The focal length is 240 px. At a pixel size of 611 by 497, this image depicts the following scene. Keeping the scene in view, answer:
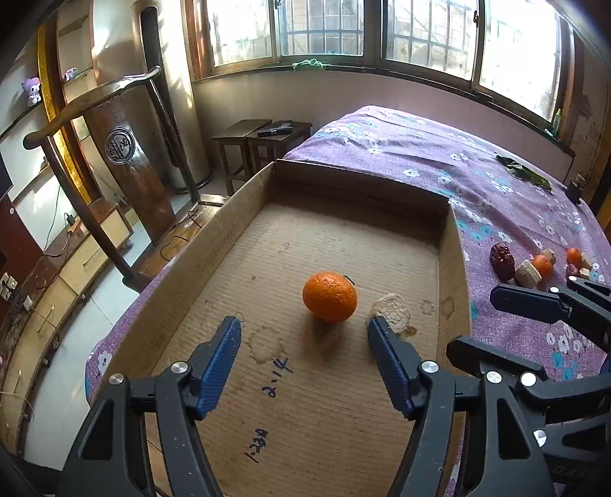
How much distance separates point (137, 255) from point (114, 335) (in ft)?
4.831

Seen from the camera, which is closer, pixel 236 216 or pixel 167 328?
pixel 167 328

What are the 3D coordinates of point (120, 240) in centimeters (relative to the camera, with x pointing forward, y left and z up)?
(119.2, 122.0, 11.4)

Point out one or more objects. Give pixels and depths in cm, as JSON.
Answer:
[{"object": "shallow cardboard box", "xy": [453, 245], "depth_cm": 19.2}, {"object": "bed", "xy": [420, 153], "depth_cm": 38.4}, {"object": "orange", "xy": [329, 296], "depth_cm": 14.4}]

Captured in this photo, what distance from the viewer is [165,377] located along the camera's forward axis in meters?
0.066

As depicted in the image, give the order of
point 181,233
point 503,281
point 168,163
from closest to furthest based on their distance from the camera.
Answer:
point 503,281 → point 181,233 → point 168,163

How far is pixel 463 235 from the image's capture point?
0.237 m

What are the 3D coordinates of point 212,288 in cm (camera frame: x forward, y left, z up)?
(18.2, 7.6, -2.5)

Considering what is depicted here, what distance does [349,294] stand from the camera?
146 millimetres

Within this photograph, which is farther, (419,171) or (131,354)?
(419,171)

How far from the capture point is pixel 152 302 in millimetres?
139

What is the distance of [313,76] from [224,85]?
70.2cm

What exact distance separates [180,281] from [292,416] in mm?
125

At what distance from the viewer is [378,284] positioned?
7.40 inches

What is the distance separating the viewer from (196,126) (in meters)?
1.457

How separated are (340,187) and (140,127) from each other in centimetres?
178.5

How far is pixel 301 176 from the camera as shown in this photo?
270mm

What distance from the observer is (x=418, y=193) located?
0.242 m
